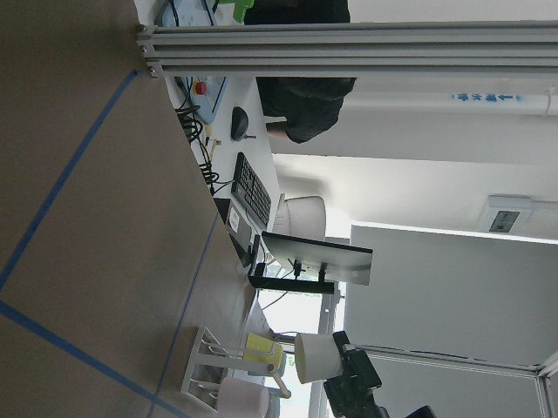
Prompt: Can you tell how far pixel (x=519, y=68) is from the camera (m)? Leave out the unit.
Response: 0.488

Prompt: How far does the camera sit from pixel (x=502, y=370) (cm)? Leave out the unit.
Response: 133.7

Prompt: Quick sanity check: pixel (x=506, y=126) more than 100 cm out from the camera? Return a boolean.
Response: True

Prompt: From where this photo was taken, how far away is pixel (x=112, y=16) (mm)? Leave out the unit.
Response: 511

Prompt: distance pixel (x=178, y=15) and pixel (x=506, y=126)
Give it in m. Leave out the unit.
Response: 2.153

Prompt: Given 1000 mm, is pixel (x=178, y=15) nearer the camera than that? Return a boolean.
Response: True

